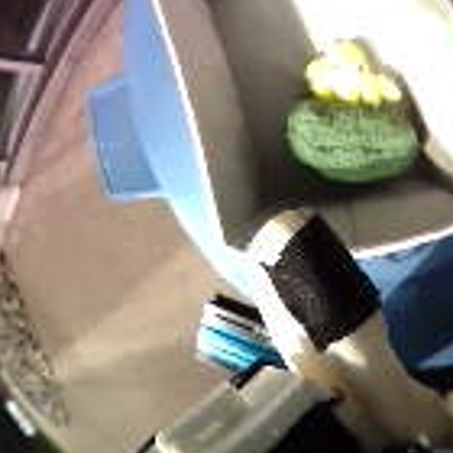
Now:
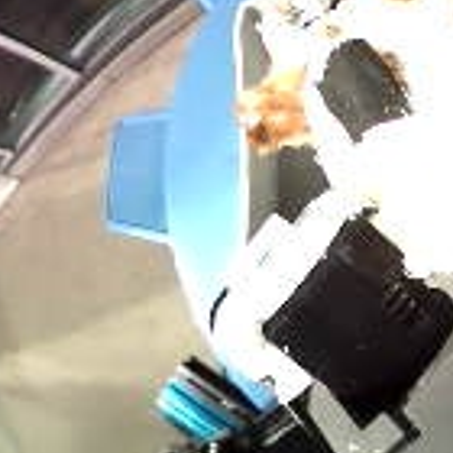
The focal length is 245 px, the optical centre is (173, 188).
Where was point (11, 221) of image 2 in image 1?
[26, 226]
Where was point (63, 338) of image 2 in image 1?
[108, 316]
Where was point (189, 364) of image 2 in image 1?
[216, 301]
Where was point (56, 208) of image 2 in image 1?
[64, 199]
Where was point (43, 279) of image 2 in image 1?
[74, 268]
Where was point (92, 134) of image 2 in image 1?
[73, 116]
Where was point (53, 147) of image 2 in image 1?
[41, 142]
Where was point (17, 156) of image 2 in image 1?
[11, 163]
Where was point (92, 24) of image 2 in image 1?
[38, 13]
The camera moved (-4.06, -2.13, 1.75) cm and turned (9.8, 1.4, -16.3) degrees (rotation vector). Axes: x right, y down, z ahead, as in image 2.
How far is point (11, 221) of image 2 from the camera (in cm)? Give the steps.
Match in image 1: (26, 226)
Lens distortion: too large to triangulate
Estimated depth ≈ 245.2 cm
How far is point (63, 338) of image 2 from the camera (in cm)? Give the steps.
Match in image 1: (108, 316)
Lens distortion: too large to triangulate
Estimated depth ≈ 174.1 cm
